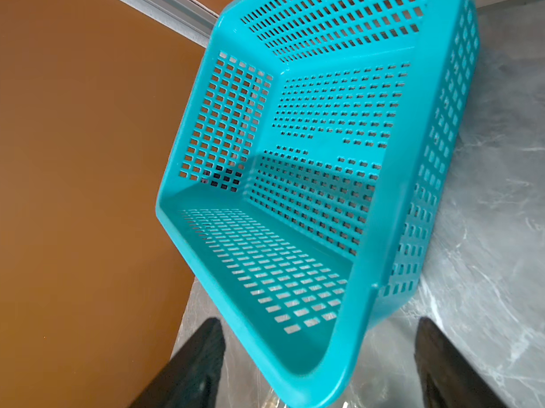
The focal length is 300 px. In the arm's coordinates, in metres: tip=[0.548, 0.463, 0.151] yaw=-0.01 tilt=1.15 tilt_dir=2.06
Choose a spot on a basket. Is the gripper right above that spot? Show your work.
Basket: pixel (314, 383)
Going straight down, the gripper lands at: (482, 332)
Gap right in the image ≈ -0.030 m
Gap up in the image ≈ -0.017 m
Image right, in the arm's axes = (cos(yaw), sin(yaw)) = (cos(-0.01), sin(-0.01)) = (1.000, -0.010)
Image up, in the arm's axes = (-sin(yaw), cos(yaw)) = (0.010, 1.000)
Move = gap right · image right + gap up · image up = -0.030 · (1.000, -0.010) + (-0.017) · (0.010, 1.000) = (-0.030, -0.017) m
Goal = tip + move = (0.548, 0.463) + (-0.030, -0.017) = (0.518, 0.446) m
Length of the move = √((-0.030)² + (-0.017)²) = 0.034 m
Lined up (within 0.02 m)? 0.034 ≥ 0.02, so no
